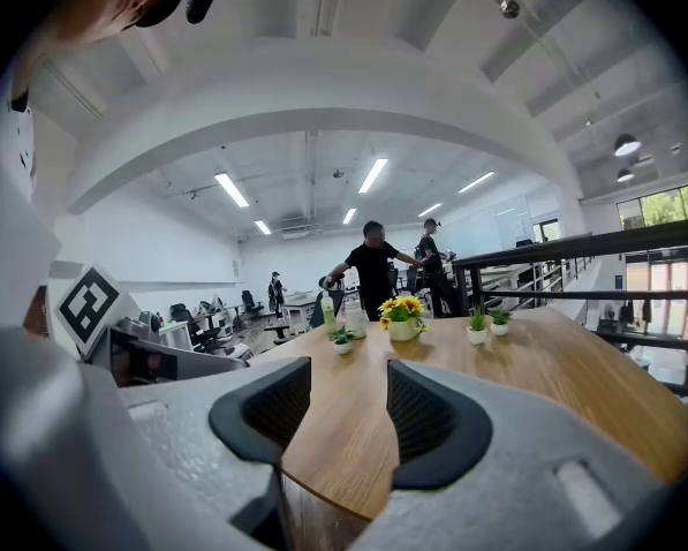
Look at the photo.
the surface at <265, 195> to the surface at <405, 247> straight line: 445 centimeters
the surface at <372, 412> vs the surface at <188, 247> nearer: The surface at <372, 412>
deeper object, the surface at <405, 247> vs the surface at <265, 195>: The surface at <405, 247>
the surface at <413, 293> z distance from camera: 423 centimeters
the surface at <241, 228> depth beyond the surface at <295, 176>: 168 centimeters
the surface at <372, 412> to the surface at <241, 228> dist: 614 centimeters
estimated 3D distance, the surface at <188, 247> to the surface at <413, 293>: 547 centimeters
